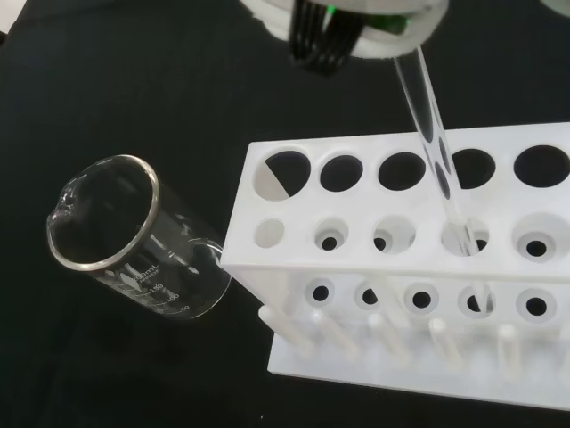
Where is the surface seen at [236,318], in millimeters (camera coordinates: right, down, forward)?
(-32, 66, 344)

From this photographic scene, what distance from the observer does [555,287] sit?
0.912ft

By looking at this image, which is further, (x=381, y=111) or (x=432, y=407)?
(x=381, y=111)

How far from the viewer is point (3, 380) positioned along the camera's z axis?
0.387 m

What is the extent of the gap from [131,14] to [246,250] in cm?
38.7

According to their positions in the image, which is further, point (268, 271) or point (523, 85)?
point (523, 85)

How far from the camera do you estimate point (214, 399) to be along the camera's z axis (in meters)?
0.324

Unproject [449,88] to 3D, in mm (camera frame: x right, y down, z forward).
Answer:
(109, -85, 370)

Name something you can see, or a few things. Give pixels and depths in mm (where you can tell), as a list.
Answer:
- glass rod (434, 152)
- white test tube rack (401, 268): 225 mm

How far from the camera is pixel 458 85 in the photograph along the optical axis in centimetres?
36.9

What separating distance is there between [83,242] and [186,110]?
178mm

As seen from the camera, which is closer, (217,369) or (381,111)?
(217,369)

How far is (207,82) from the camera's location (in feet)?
1.511

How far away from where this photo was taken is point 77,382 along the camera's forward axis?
36.4cm

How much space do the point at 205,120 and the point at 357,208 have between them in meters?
0.229

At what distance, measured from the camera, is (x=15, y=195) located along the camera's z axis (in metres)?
0.479

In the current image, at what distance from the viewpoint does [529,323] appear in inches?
10.85

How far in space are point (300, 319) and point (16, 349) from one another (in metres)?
0.221
